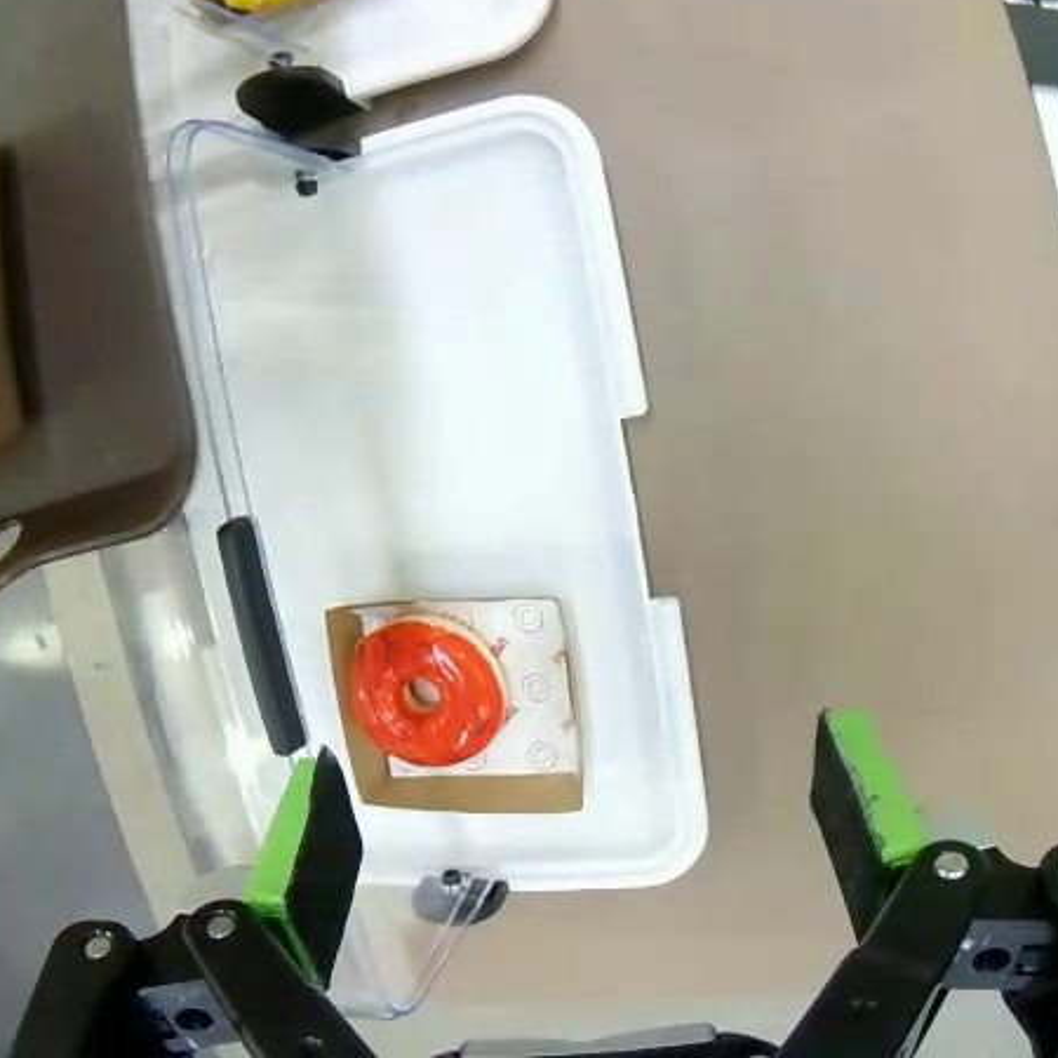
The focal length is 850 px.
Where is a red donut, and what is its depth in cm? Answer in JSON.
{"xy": [424, 680], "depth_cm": 46.6}
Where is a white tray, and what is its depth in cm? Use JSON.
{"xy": [414, 358], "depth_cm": 45.8}
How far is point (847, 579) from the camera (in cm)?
45.7
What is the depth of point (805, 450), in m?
0.45
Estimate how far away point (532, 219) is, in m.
0.43
